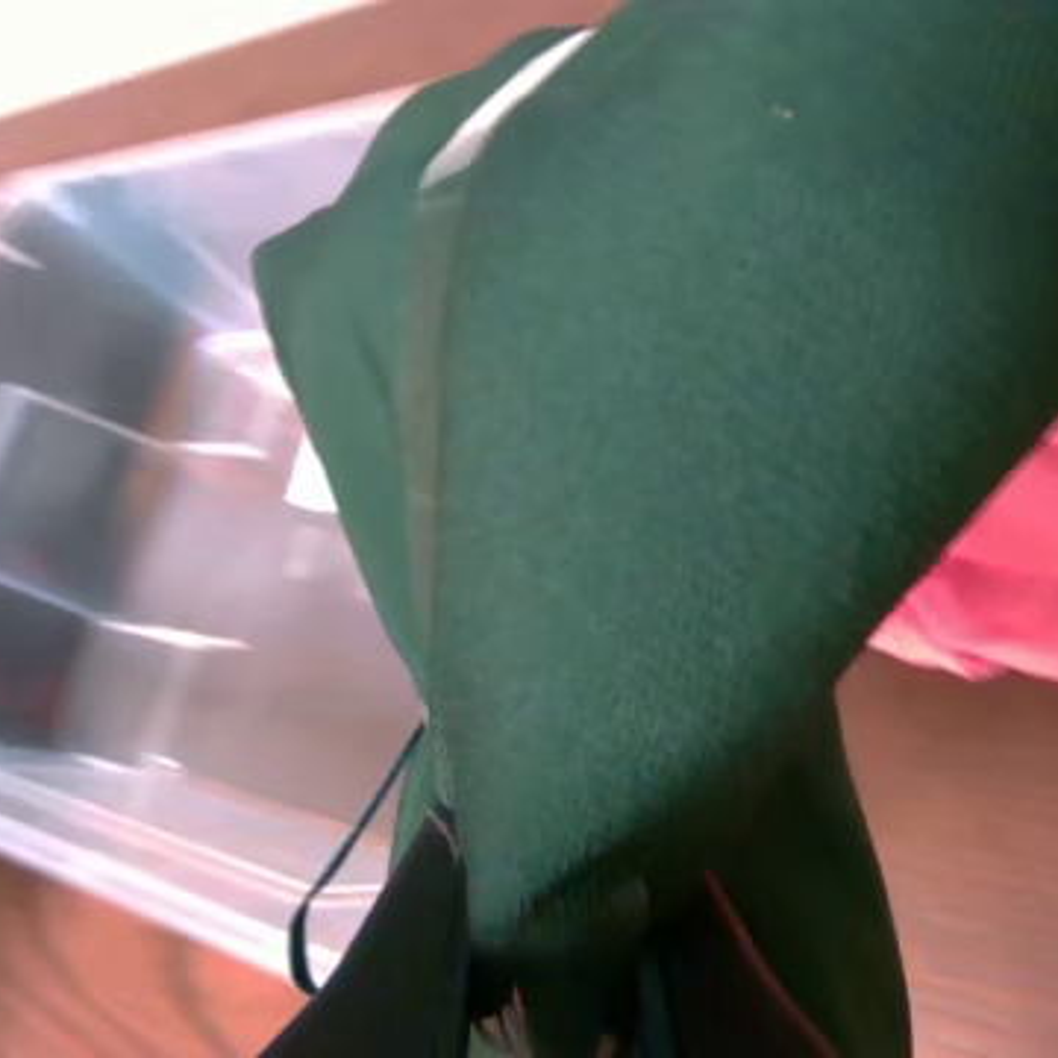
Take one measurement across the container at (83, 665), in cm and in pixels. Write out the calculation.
Real span ≈ 30.2 cm
Opposite edges: (17, 859), (350, 107)
Span in the image = √((350 - 17)² + (859 - 107)²) = 822 px
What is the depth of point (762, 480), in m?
0.069
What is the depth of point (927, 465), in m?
0.068
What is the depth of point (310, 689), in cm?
43.5
